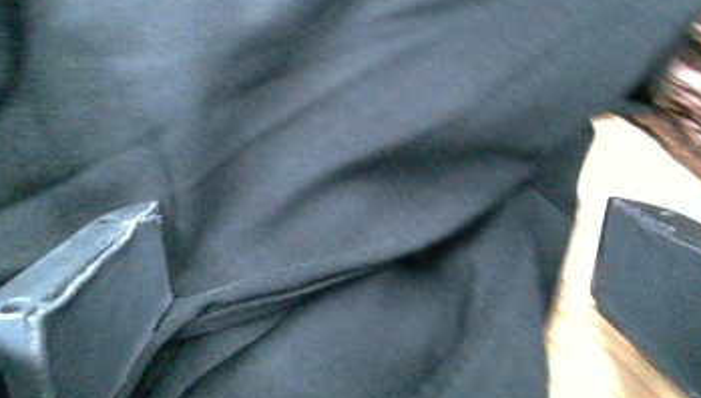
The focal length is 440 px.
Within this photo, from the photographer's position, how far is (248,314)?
86 mm

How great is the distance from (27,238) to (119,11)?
65 mm

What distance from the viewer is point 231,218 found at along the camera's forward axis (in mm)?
95

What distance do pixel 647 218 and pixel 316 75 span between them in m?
0.078

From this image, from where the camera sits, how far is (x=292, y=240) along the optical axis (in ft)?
0.303

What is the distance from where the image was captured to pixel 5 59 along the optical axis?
0.375 ft

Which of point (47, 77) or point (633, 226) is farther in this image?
point (47, 77)

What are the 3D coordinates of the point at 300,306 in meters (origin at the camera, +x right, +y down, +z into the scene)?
(-0.010, 0.021, 0.088)

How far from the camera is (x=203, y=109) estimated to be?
0.102 m

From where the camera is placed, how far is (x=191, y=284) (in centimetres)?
9.0

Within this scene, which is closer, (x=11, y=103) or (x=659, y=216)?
(x=659, y=216)

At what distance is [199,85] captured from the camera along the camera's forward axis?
0.341ft

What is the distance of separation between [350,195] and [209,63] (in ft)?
0.160

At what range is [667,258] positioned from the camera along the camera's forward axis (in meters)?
0.073

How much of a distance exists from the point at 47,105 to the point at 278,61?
0.192 ft

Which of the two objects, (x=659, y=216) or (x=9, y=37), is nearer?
(x=659, y=216)

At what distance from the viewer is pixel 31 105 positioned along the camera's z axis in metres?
0.107

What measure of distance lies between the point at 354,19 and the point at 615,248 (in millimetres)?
84

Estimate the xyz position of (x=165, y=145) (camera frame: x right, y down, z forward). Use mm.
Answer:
(-42, -12, 98)

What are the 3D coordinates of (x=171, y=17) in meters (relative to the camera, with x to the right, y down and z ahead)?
(-0.048, -0.049, 0.114)

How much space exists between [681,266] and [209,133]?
94 mm
